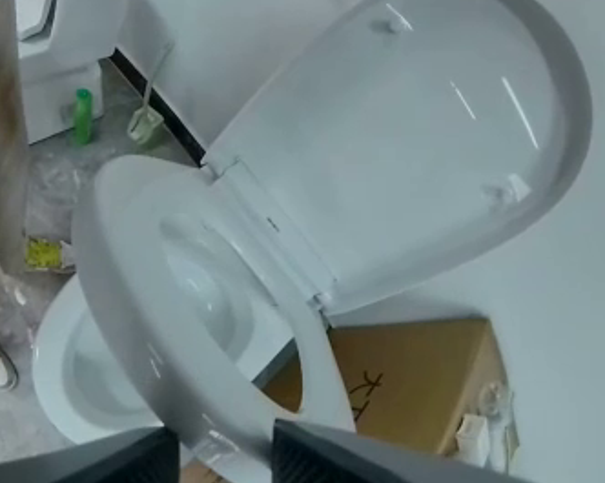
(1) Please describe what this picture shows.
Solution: A white toilet seat with its lid open is seen in front of a dark gripper, with white toilet fixtures, a cardboard box, a green bottle and a brush-like item around it.
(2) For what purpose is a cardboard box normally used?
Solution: Storing or transporting goods.
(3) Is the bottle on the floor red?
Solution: No, the bottle is green.
(4) closer to camera: the spot at pixel (471, 398) or the bowl at (62, 370)? Tell me briefly.
Solution: The bowl at (62, 370), it seems.
(5) I'd like the distance from the camera to the spot at pixel (50, 283). Answer in centimetres. Answer in a sentence.
Solution: The depth is 57.0 centimeters.
(6) I wonder if the spot at pixel (86, 148) is further away from the camera than the spot at pixel (321, 208). Yes or no?
Solution: Yes
